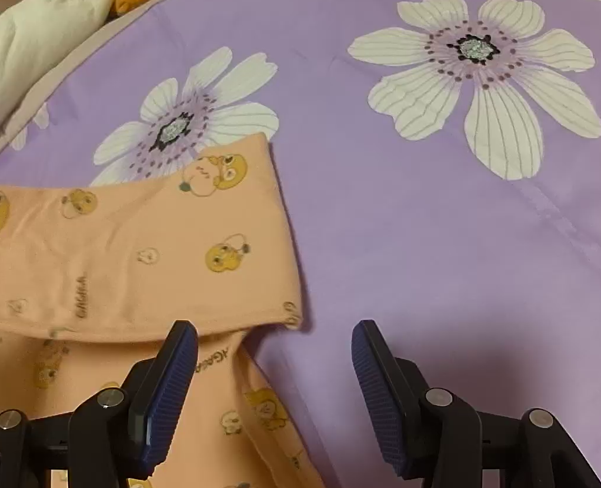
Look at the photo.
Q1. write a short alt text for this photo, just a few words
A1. gripper over printed fabric on floral sheet

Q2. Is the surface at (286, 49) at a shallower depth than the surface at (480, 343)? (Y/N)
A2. N

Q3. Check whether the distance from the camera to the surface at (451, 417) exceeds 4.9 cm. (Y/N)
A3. Y

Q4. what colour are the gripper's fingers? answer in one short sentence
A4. the gripper's fingers are mostly black.

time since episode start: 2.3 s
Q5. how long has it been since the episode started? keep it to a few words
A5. 2.3 seconds

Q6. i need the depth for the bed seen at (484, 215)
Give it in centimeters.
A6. About 18.1 cm.

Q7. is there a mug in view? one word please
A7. no

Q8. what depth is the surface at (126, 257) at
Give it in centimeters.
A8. Somewhere near 21.1 cm.

